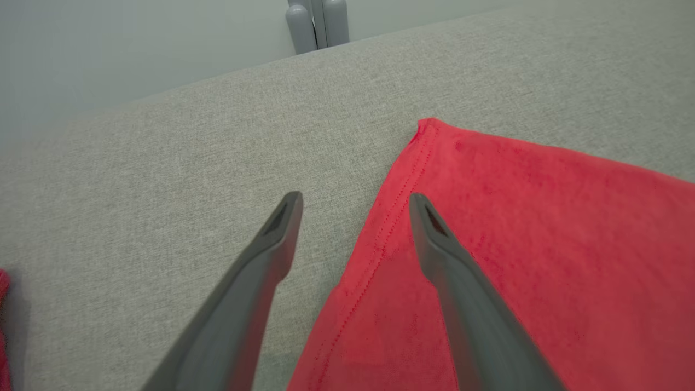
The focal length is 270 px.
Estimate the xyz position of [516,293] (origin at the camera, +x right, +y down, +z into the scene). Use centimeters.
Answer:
(8.4, 4.9, 13.2)

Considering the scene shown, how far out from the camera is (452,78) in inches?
8.16

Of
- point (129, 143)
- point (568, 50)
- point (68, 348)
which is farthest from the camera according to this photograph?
point (568, 50)

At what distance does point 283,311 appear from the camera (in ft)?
0.477

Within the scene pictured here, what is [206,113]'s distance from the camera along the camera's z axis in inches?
8.05

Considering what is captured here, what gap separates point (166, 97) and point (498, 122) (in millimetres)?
266

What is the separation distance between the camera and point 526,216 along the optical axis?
0.151m

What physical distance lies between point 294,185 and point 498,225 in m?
0.123

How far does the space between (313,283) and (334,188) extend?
0.059 m

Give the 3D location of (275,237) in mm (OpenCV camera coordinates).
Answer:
(-22, 12, 80)

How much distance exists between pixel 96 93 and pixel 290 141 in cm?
52.8

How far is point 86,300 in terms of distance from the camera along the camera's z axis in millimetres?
151

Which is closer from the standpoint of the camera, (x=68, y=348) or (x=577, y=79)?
(x=68, y=348)

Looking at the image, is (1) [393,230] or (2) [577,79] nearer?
(1) [393,230]

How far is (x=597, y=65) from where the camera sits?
0.208m

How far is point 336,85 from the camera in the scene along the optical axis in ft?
0.690

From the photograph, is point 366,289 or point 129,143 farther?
point 129,143

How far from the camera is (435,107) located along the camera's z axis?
7.63 inches

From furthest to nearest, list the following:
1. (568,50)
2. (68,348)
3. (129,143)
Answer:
(568,50), (129,143), (68,348)

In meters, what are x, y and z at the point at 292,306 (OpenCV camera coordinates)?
(-0.030, 0.060, 0.146)

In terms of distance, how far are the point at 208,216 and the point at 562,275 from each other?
20.0cm

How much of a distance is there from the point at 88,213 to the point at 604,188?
0.326m

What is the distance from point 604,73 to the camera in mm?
204
